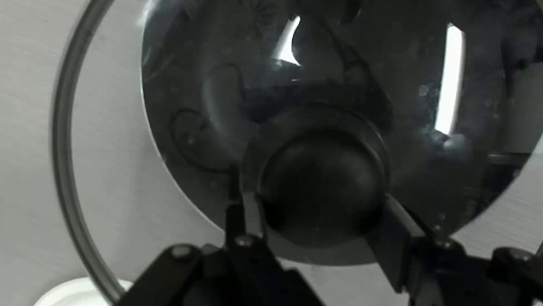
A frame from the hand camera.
Query: How far does the spot at pixel (59, 302) sit from the spot at pixel (249, 152)?
1: 0.603 m 2: 0.361 m
Result: 2: 0.361 m
Query: Tell me the distance from the viewpoint to the spot at pixel (249, 152).
1: 0.178 m 2: 0.306 m
Result: 1: 0.178 m
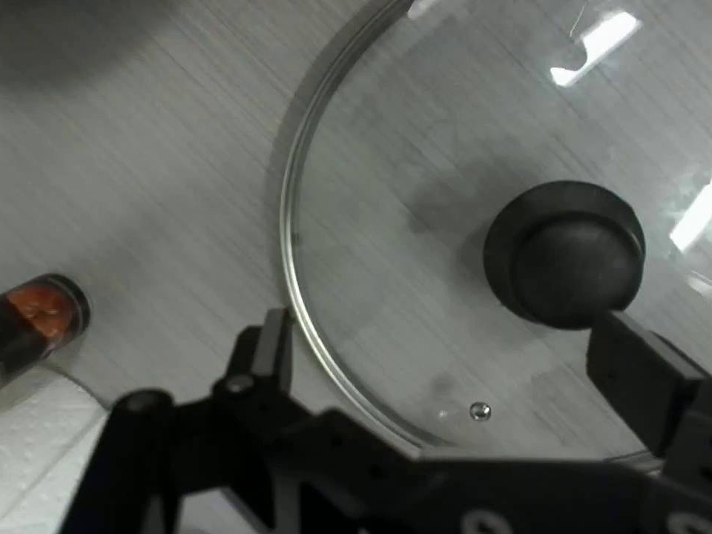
Query: How far does the spot at pixel (102, 207) sit from the spot at pixel (598, 57)?
1: 0.031 m 2: 0.126 m 3: 0.252 m 4: 0.063 m
Result: 3: 0.252 m
Query: Tell me the distance from the viewpoint to the spot at pixel (102, 207).
1: 0.292 m 2: 0.578 m
Result: 1: 0.292 m
